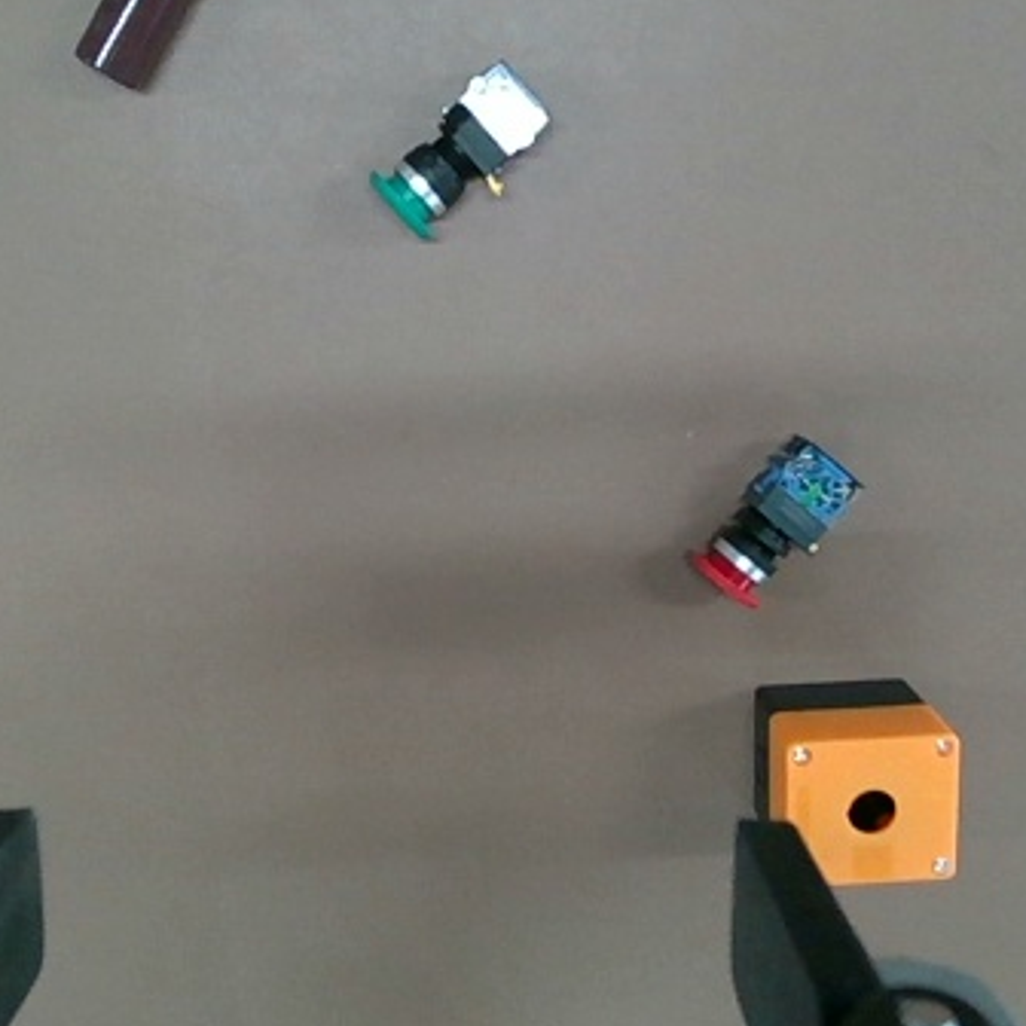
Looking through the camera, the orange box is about 52.1 cm away.
